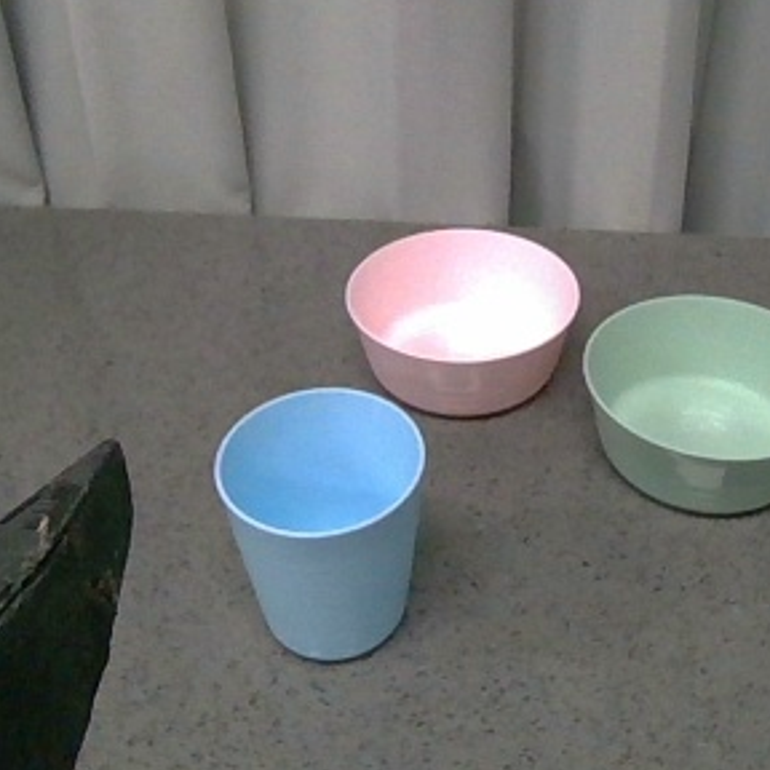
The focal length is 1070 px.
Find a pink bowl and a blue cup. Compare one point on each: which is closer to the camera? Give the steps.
Pink bowl: at (461, 311), depth ≈ 61.0 cm
Blue cup: at (316, 471), depth ≈ 44.3 cm
Compare the depths: 44.3 < 61.0
Answer: blue cup
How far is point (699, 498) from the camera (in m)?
0.47
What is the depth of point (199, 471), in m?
0.51
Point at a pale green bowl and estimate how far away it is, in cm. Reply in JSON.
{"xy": [720, 394], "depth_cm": 54.4}
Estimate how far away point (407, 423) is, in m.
0.41
